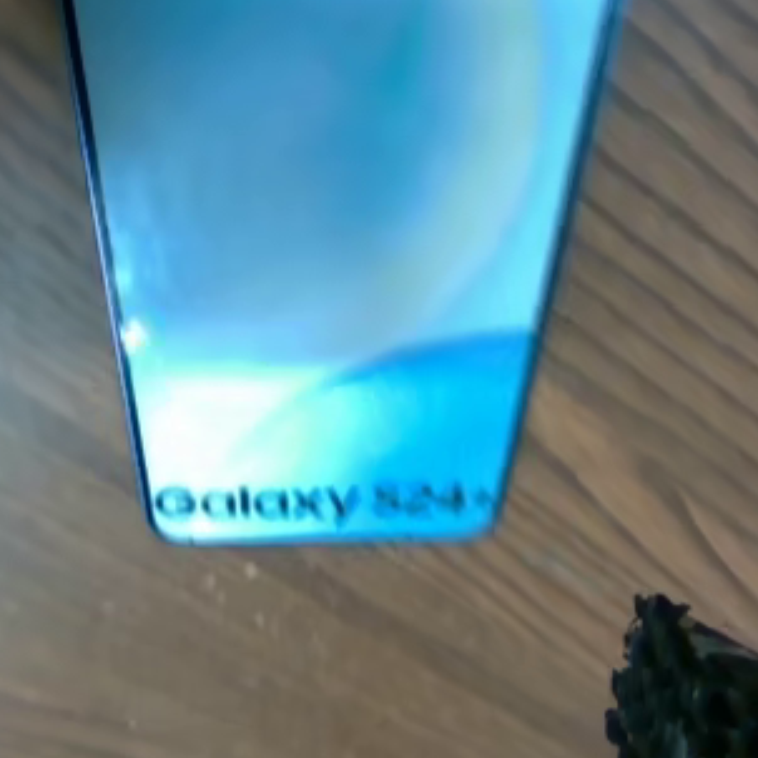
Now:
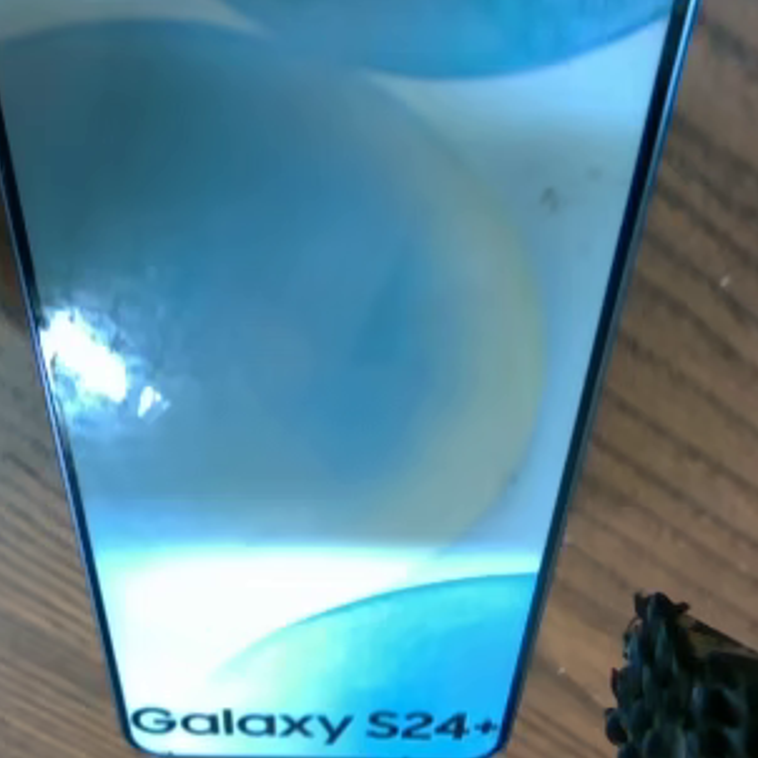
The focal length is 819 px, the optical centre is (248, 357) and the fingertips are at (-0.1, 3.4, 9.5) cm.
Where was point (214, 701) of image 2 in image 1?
[232, 477]
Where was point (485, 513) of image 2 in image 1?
[481, 268]
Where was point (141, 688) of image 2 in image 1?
[164, 472]
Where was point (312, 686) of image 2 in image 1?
[324, 455]
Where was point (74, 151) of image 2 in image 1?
out of view
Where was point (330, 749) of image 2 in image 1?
[337, 527]
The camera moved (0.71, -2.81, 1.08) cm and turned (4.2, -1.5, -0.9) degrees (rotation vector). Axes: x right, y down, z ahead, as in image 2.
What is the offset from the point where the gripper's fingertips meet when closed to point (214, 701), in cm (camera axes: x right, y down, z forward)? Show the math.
Same point in image 1: (232, 477)
Lens distortion: small
With the camera's turn undone = (232, 477) rotated by (-4.2, 1.5, 0.9) degrees = (251, 539)
Disparity in y = 539 - 701 = -162 px
Pixels from centre = 539 - 357 = 182 px
Depth = (focal length * move down - pixels from centre * move ahead) / disparity = (819 * (-2.81) - 182 * 1.08) / (-162) = (-2301.39 - 196.56) / (-162) = -2497.95 / (-162) = 15.4 cm
Right of the camera = (x - centre x) * depth / focal length = (214 - 248) * 15.4 / 819 = -0.6 cm
Down from the camera = (y - centre y) * depth / focal length = (701 - 357) * 15.4 / 819 = 6.5 cm
From the fingertips = (right, down, depth) - fingertips = (-0.6, 6.5, 15.4) - (-0.1, 3.4, 9.5) = (-0.5, 3.1, 5.9) cm
Would the fingertips close on that exact spot? no
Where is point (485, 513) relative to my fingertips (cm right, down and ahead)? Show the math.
Same point in image 1: (481, 268)
Lens distortion: small
With the camera's turn undone = (481, 268) rotated by (-4.2, 1.5, 0.9) degrees = (504, 332)
Disparity in y = 332 - 513 = -181 px
Pixels from centre = 332 - 357 = -25 px
Depth = (focal length * move down - pixels from centre * move ahead) / disparity = (819 * (-2.81) - (-25) * 1.08) / (-181) = (-2301.39 - (-27)) / (-181) = -2274.39 / (-181) = 12.6 cm
Right of the camera = (x - centre x) * depth / focal length = (485 - 248) * 12.6 / 819 = 3.6 cm
Down from the camera = (y - centre y) * depth / focal length = (513 - 357) * 12.6 / 819 = 2.4 cm
From the fingertips = (right, down, depth) - fingertips = (3.6, 2.4, 12.6) - (-0.1, 3.4, 9.5) = (3.7, -1.0, 3.1) cm
Would the fingertips close on that exact spot? no
